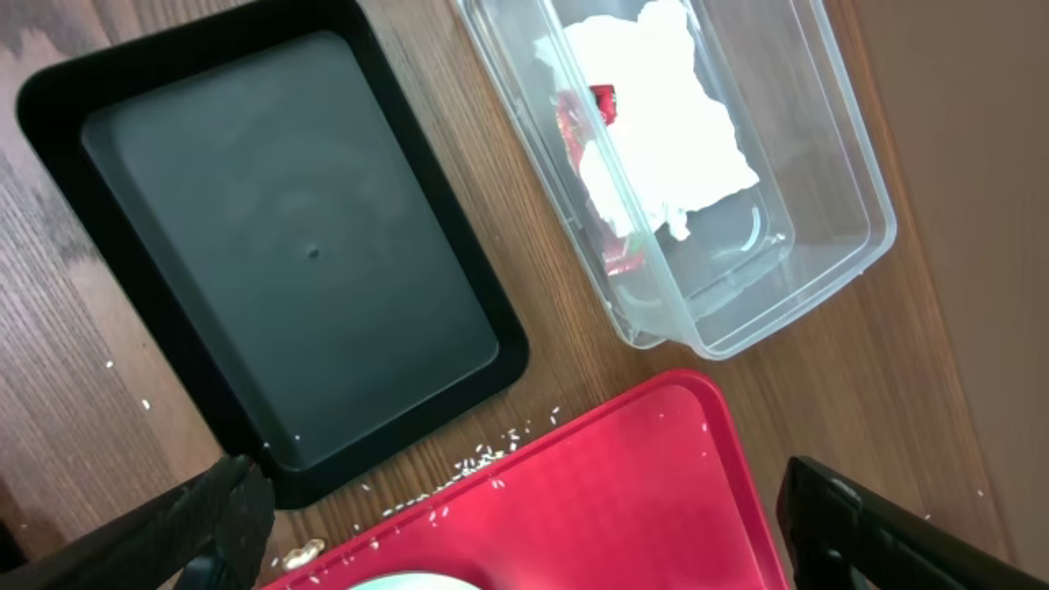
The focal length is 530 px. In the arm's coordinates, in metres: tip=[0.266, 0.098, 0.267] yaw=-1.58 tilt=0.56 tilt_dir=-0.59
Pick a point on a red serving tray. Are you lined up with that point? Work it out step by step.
Red serving tray: pixel (620, 508)
Where the gripper would land: (390, 346)
Gap right in the image ≈ 0.177 m
Gap up in the image ≈ -0.132 m
Image right, in the arm's axes = (cos(yaw), sin(yaw)) = (cos(-1.58), sin(-1.58)) = (-0.009, -1.000)
Image up, in the arm's axes = (-sin(yaw), cos(yaw)) = (1.000, -0.009)
Move = gap right × image right + gap up × image up = 0.177 × (-0.009, -1.000) + (-0.132) × (1.000, -0.009) = (-0.134, -0.176) m
Target = tip + move = (0.266, 0.098) + (-0.134, -0.176) = (0.132, -0.078) m
Length of the move = √((-0.134)² + (-0.176)²) = 0.221 m
Lined up (within 0.02 m)? 0.221 ≥ 0.02, so no
